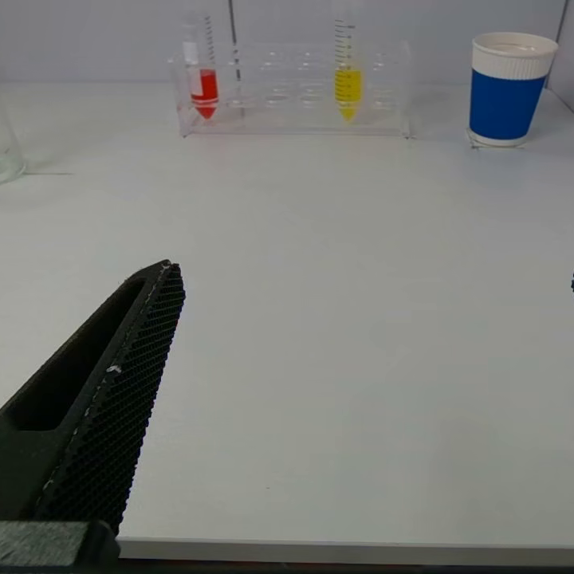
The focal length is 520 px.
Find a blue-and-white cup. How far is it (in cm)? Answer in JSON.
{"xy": [513, 54], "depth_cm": 45.5}
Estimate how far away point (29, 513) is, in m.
0.064
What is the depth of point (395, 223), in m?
0.405
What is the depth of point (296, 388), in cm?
27.5
